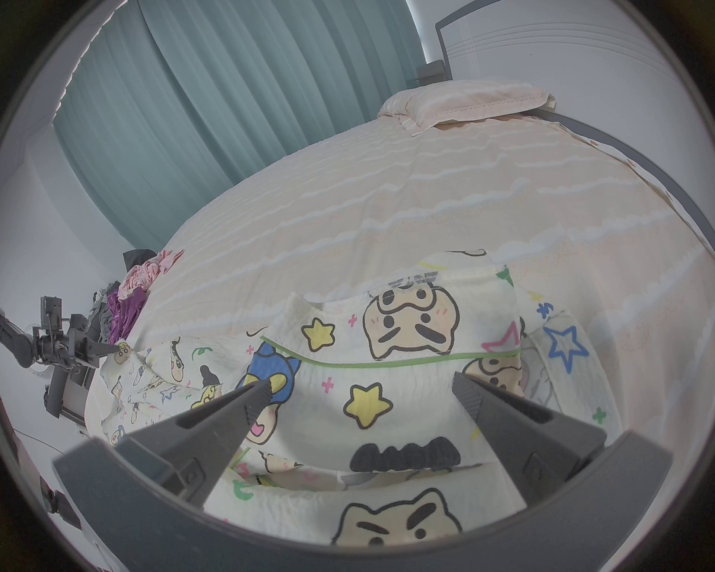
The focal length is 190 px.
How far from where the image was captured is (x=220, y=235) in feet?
1.29

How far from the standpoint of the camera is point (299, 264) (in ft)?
0.65

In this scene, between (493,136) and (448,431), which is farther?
(493,136)

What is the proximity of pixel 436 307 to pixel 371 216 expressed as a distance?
14.5 cm

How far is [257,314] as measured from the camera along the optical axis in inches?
6.70

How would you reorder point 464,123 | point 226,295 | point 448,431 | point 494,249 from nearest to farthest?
point 448,431
point 494,249
point 226,295
point 464,123

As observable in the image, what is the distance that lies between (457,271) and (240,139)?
1609mm

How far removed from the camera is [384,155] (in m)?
0.33

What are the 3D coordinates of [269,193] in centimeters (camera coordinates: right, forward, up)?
(-22.7, 44.4, 24.0)

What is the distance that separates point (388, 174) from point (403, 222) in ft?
0.44

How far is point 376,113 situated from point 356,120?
145mm

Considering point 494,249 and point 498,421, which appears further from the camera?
point 494,249

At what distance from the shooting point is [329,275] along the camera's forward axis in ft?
0.56

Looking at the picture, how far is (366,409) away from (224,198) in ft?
3.77

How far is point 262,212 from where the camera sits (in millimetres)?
361

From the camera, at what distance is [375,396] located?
0.284 feet

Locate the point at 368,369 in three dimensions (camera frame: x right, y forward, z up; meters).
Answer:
(0.006, 0.096, -0.044)

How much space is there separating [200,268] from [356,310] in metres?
0.37

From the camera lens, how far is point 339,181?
0.31m

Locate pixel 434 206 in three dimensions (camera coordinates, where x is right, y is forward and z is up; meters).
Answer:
(0.078, 0.180, 0.081)

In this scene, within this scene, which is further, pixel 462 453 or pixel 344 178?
pixel 344 178

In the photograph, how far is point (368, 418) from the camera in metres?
0.08

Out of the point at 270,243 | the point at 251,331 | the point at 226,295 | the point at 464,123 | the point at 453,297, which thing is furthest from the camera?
the point at 464,123
